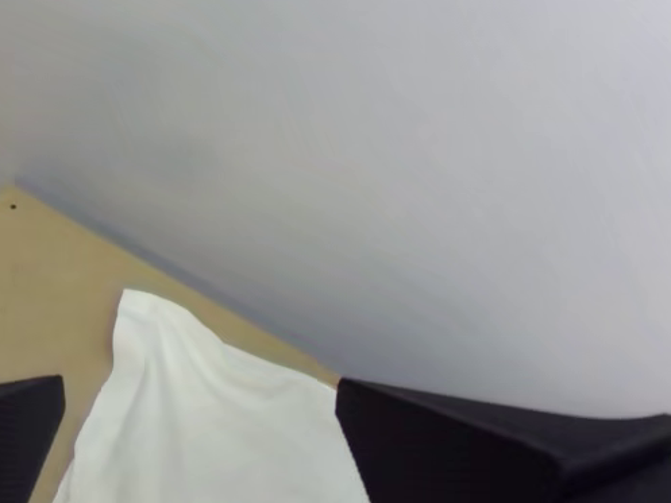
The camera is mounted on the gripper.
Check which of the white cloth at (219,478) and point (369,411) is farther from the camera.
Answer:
white cloth at (219,478)
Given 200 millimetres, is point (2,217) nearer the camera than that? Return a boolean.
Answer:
False
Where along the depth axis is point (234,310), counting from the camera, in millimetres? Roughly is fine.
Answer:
563
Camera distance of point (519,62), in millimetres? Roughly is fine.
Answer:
382
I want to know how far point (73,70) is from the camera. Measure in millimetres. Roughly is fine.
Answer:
384
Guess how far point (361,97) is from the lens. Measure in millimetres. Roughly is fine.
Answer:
411
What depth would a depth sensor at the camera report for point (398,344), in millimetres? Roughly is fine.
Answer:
591
